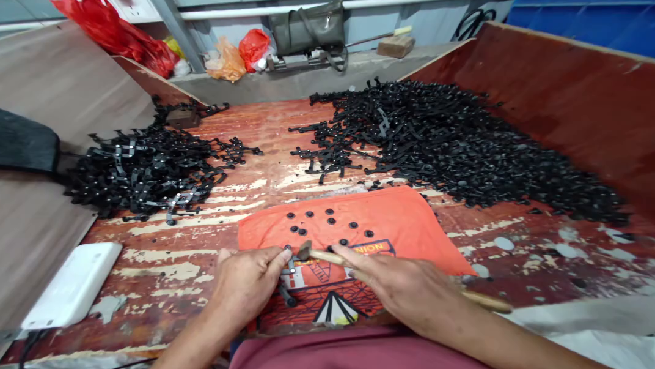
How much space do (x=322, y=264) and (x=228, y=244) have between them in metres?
0.18

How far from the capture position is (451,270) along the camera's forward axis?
0.30 metres

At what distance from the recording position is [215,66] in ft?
1.76

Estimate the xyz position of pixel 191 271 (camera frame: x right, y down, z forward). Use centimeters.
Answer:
(-23.5, 19.9, 30.7)

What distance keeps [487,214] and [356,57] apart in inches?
27.58

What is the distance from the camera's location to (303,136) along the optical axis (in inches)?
21.12

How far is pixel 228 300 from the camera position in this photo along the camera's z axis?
0.660ft

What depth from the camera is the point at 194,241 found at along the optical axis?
340 mm

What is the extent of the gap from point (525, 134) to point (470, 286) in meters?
0.53

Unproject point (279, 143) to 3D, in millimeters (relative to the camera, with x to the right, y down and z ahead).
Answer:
(-136, -151, 519)

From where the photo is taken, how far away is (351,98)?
25.48 inches

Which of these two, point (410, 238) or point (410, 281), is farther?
point (410, 238)

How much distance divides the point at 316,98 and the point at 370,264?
66.9cm

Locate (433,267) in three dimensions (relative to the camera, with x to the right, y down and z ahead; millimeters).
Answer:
(123, 130, 240)

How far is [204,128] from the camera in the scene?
1.878 feet

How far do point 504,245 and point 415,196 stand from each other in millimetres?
172

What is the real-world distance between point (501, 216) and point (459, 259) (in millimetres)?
161

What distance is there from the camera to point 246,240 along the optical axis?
327 millimetres

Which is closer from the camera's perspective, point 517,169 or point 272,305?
point 272,305

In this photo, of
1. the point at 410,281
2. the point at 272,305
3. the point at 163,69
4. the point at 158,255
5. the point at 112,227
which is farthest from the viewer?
the point at 163,69

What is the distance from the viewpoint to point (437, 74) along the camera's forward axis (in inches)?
26.54

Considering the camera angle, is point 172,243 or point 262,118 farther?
point 262,118

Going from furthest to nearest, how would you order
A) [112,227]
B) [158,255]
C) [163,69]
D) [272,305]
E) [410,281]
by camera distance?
[163,69]
[112,227]
[158,255]
[272,305]
[410,281]
